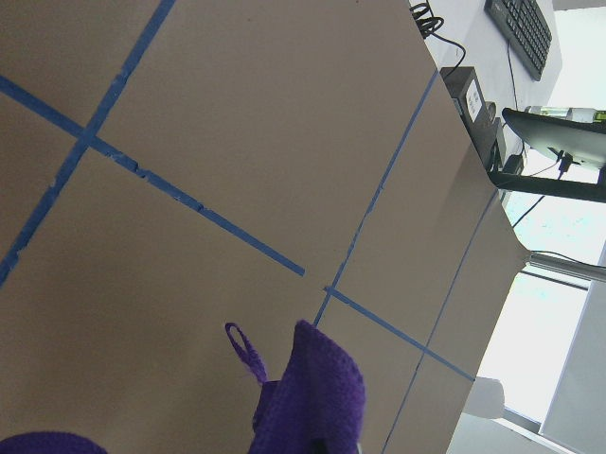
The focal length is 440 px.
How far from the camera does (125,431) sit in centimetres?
43.8

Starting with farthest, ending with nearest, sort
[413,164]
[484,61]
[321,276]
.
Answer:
[484,61]
[413,164]
[321,276]

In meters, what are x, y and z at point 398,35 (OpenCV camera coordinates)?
(0.133, -0.273, 0.618)

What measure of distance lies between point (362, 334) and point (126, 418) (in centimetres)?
40.6

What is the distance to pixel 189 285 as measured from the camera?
457mm

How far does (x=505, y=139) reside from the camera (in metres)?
1.235

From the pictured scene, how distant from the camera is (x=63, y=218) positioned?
35.3cm

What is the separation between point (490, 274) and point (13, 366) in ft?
3.464

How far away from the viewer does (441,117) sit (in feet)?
2.495

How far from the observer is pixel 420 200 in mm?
776

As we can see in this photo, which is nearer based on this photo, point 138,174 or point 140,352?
point 138,174

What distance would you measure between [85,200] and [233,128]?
161 millimetres

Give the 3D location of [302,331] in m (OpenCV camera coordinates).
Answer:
(-0.001, 0.055, 0.235)

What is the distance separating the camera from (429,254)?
0.849 metres

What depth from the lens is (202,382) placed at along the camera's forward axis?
1.636 ft

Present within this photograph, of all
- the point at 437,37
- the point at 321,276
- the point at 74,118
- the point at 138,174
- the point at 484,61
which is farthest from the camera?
the point at 484,61

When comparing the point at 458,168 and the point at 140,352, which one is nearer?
the point at 140,352

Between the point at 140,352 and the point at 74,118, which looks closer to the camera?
the point at 74,118

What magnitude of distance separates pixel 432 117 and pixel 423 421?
703 millimetres

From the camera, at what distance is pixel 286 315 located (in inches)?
22.88

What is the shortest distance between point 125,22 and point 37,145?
0.396 feet

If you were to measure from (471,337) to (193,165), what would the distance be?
956 mm

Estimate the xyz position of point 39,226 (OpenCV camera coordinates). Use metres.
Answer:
(-0.205, -0.002, 0.341)
